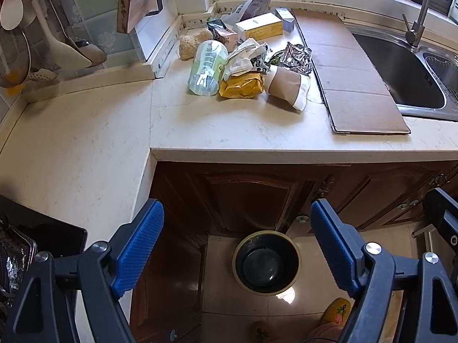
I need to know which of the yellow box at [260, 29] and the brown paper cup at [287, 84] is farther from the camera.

I'd go with the yellow box.

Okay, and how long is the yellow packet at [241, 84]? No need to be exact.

Best guess, 3 inches.

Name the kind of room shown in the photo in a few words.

A kitchen

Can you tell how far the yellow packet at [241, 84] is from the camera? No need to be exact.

15 inches from the camera.

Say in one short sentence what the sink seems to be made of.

The sink seems to be made of metal, probably stainless steel.

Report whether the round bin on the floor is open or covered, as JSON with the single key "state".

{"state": "open"}

